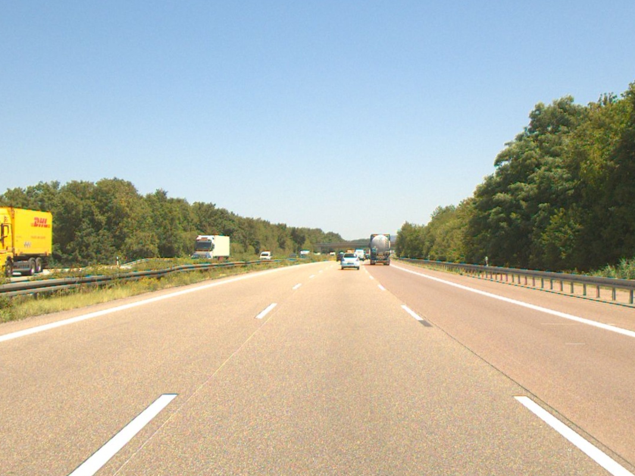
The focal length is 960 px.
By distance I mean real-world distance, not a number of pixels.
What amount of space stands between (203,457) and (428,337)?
1085 cm

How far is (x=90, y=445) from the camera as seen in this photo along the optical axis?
302 inches

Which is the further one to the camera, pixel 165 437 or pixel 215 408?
pixel 215 408

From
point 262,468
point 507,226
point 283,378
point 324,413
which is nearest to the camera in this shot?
point 262,468

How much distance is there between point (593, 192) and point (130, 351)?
185 ft

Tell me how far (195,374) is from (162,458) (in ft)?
15.9

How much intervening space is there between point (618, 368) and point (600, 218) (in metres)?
52.6

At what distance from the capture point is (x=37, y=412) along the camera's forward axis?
30.2ft

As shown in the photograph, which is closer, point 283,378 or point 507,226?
point 283,378

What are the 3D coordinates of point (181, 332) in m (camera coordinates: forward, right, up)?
(18.14, -2.55, -1.70)

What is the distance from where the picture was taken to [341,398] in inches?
399

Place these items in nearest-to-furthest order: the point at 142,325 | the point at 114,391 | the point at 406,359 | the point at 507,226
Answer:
the point at 114,391 < the point at 406,359 < the point at 142,325 < the point at 507,226

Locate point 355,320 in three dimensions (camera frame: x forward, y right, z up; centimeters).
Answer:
(2193, 88, -180)

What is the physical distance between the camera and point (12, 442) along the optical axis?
769 cm

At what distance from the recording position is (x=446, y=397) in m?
10.3

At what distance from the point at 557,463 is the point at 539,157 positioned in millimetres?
73258

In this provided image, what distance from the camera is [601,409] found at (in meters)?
9.57

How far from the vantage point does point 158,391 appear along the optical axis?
1054cm

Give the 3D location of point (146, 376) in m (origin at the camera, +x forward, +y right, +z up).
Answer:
(11.77, -2.08, -1.61)

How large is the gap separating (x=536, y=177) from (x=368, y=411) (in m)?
70.4

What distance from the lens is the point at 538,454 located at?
7.48 metres

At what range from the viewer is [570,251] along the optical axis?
63003mm

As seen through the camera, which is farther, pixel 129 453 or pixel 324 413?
pixel 324 413
